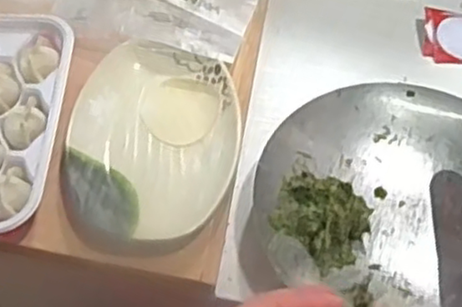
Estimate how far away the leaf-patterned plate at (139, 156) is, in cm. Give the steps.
Endpoints: (148, 41), (148, 246)
Actual span ≈ 17.1 cm
Span in pixels = 246 − 41 = 205 px
Focal length ≈ 660 px
Depth = focal length × actual span / span in pixels = 660 × 17.1 / 205 = 55.1 cm
